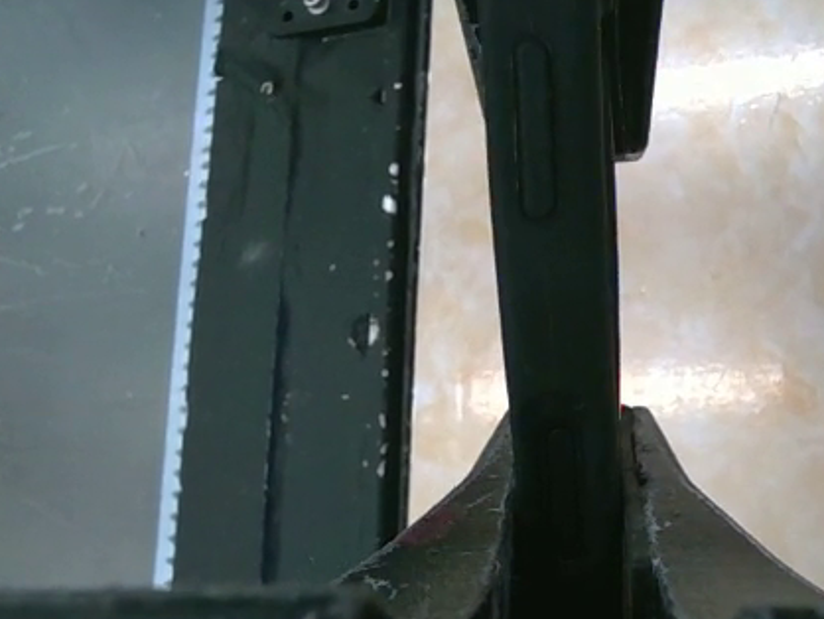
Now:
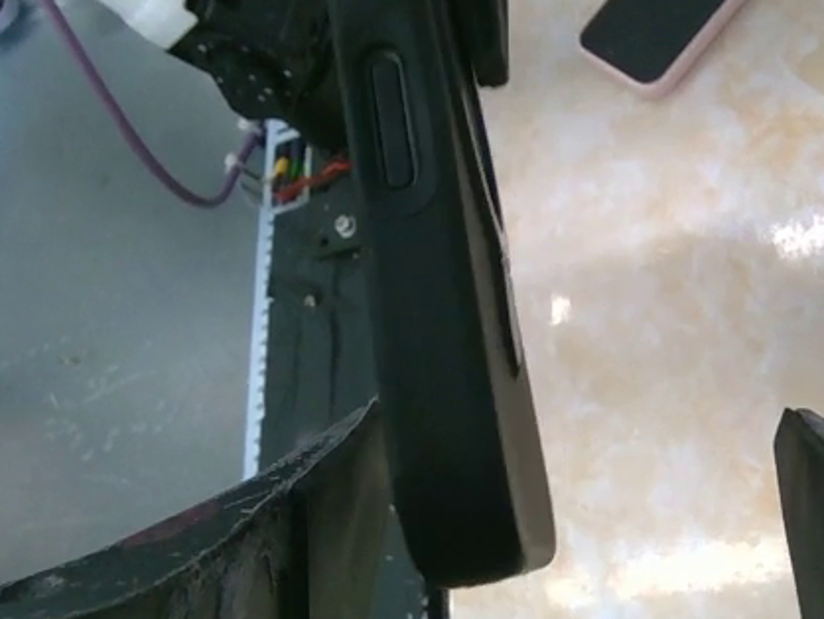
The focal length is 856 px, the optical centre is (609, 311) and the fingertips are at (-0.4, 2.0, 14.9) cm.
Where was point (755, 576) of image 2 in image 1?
[755, 478]
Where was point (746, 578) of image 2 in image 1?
[748, 473]
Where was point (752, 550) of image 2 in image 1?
[758, 451]
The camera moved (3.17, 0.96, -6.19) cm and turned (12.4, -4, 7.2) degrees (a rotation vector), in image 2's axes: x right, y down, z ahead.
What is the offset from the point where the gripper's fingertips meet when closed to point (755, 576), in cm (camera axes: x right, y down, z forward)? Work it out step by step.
In image 1: (755, 478)
Lens distortion: small
With the camera's turn undone = (755, 478) rotated by (-12.4, 4, -7.2) degrees = (863, 660)
Parallax in x = 863 - 755 = 108 px
Pixels from centre = 863 - 609 = 254 px
Depth = (focal length * move right - pixels from centre * move ahead) / parallax = (856 * 3.17 - 254 * (-6.19)) / 108 = (2713.52 - (-1572.26)) / 108 = 4285.78 / 108 = 39.7 cm
Right of the camera = (x - centre x) * depth / focal length = (755 - 609) * 39.7 / 856 = 6.8 cm
Down from the camera = (y - centre y) * depth / focal length = (576 - 311) * 39.7 / 856 = 12.3 cm
Offset = (right, down, depth) - fingertips = (6.8, 12.3, 39.7) - (-0.4, 2.0, 14.9) = (7.2, 10.3, 24.8) cm
Between the fingers? no
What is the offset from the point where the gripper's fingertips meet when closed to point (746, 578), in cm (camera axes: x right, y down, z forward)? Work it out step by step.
In image 1: (748, 473)
Lens distortion: small
With the camera's turn undone = (748, 473) rotated by (-12.4, 4, -7.2) degrees = (855, 655)
Parallax in x = 855 - 746 = 109 px
Pixels from centre = 855 - 609 = 246 px
Depth = (focal length * move right - pixels from centre * move ahead) / parallax = (856 * 3.17 - 246 * (-6.19)) / 109 = (2713.52 - (-1522.74)) / 109 = 4236.26 / 109 = 38.9 cm
Right of the camera = (x - centre x) * depth / focal length = (746 - 609) * 38.9 / 856 = 6.2 cm
Down from the camera = (y - centre y) * depth / focal length = (578 - 311) * 38.9 / 856 = 12.1 cm
Offset = (right, down, depth) - fingertips = (6.2, 12.1, 38.9) - (-0.4, 2.0, 14.9) = (6.6, 10.1, 24.0) cm
Between the fingers? no
